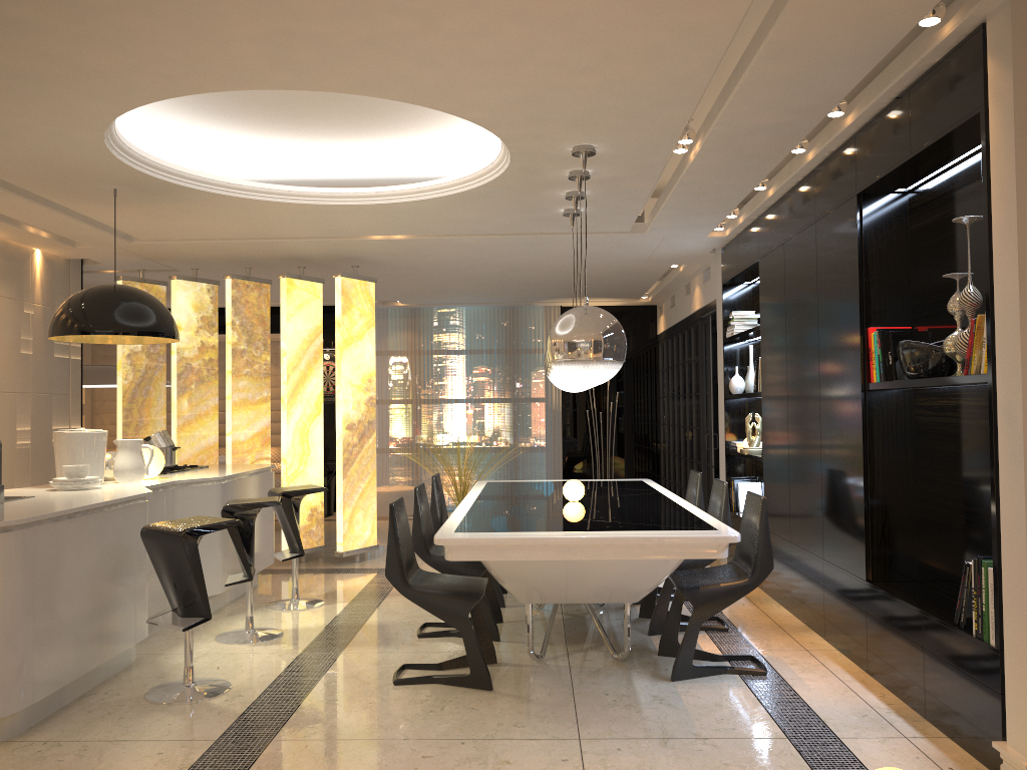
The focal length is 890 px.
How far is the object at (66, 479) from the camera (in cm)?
484.8
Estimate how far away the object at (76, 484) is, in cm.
484.8
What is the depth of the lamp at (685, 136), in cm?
470.8
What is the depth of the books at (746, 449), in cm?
718.8
